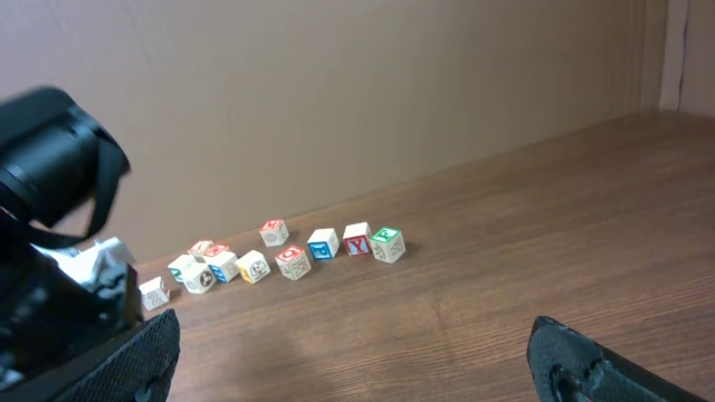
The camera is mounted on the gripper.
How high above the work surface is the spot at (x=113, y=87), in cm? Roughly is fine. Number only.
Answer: 28
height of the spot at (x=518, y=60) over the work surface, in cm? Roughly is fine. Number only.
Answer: 14
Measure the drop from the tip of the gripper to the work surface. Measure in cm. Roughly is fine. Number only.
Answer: 19
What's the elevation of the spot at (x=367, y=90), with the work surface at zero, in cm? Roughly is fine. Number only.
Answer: 17
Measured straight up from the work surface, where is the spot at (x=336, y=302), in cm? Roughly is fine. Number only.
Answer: 0
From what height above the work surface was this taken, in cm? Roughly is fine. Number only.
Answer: 26
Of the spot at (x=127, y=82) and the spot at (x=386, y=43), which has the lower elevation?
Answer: spot at (x=386, y=43)
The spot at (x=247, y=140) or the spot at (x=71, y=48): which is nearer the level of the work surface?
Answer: spot at (x=247, y=140)
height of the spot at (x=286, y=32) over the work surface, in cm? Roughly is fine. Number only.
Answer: 28
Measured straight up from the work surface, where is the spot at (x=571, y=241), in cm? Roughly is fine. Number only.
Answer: 0
